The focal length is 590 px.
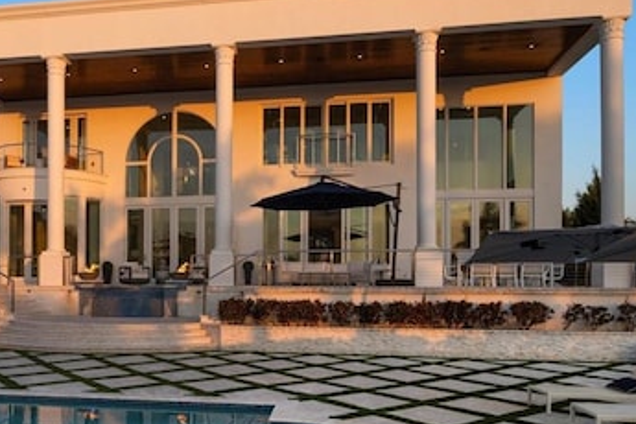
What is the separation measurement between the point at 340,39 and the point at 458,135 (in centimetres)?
580

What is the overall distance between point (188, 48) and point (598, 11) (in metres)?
9.54

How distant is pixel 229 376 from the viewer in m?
9.31

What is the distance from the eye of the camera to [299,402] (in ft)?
24.3

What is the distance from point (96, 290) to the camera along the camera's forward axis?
1441 cm

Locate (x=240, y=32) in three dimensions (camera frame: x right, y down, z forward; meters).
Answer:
(-2.02, -4.46, 15.19)

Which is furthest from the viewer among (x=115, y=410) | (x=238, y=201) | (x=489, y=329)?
(x=238, y=201)

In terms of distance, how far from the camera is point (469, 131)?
19.3 metres

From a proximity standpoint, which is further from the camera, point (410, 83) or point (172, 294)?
point (410, 83)

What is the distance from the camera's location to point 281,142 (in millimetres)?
19302

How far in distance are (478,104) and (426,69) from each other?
495 cm

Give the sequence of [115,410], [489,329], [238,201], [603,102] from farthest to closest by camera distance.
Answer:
[238,201], [603,102], [489,329], [115,410]

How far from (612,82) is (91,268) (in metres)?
14.8

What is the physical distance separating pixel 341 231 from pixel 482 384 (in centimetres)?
995

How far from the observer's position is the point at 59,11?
15.3m

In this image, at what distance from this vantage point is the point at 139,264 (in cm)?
1785

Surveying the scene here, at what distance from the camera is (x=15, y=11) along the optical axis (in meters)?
15.3

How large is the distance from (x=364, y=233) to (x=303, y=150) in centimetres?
326

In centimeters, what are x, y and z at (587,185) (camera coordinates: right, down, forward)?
(1427, -124, 3478)

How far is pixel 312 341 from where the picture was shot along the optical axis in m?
12.3

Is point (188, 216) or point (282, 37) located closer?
point (282, 37)

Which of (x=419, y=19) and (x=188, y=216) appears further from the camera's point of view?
(x=188, y=216)

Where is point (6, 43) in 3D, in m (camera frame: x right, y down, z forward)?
(-8.42, -4.57, 15.38)
